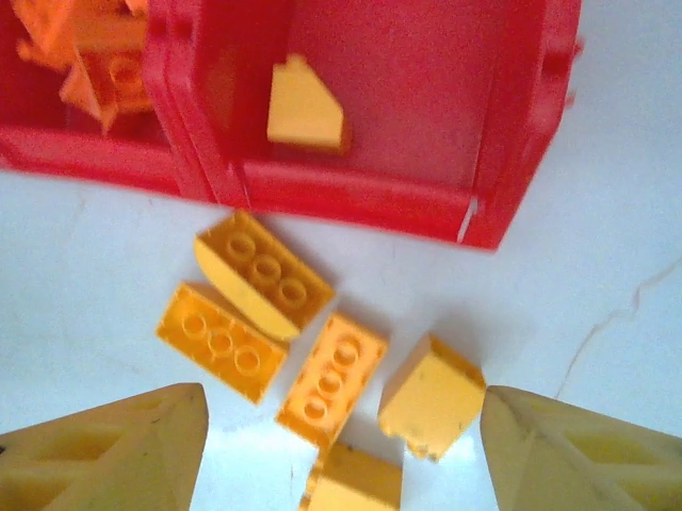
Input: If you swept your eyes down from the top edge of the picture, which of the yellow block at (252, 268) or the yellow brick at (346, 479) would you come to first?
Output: The yellow block
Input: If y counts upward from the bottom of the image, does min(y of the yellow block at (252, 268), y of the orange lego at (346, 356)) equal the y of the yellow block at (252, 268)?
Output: No
